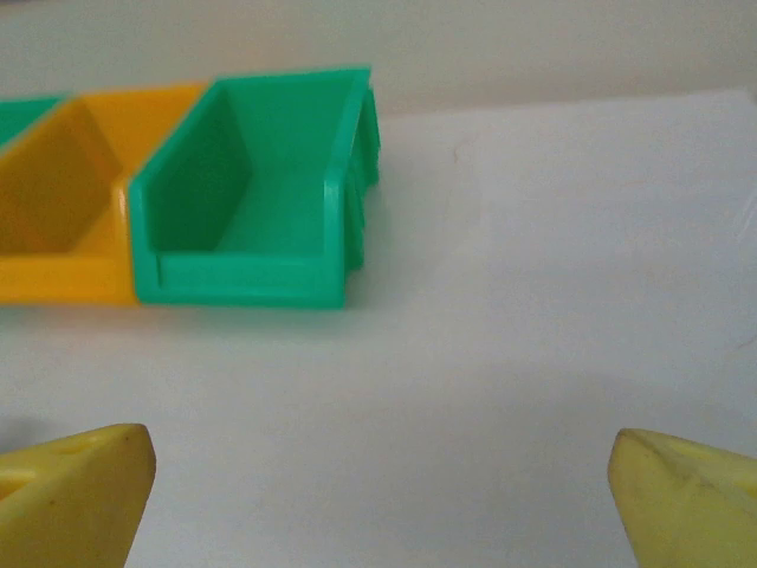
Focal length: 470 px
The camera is 21 cm above the table.
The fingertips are 12 cm off the table.
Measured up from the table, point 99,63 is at 7 cm.
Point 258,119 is 5 cm above the table.
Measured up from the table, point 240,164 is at 2 cm.
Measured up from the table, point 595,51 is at 4 cm.
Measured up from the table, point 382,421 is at 0 cm.
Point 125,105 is 7 cm above the table.
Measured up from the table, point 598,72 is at 2 cm.
